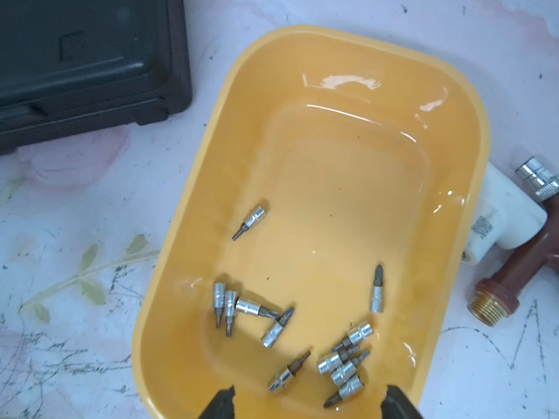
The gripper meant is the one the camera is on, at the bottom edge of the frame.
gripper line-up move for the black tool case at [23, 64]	19.8 cm left, 9.9 cm up.
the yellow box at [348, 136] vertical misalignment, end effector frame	5.2 cm up.
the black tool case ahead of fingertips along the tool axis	16.5 cm.
